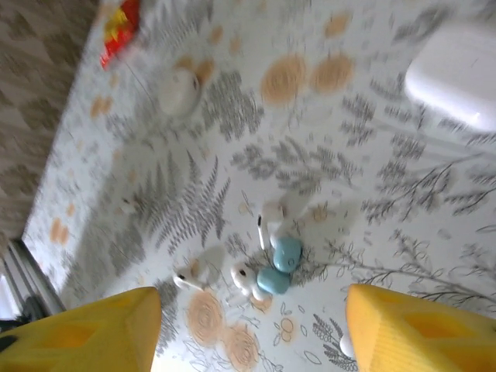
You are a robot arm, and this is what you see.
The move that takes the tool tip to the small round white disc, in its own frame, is 0.07 m left, 0.03 m up and 0.23 m forward.
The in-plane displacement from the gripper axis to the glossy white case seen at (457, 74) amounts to 0.10 m right and 0.06 m up.
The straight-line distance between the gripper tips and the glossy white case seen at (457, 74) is 0.14 m.
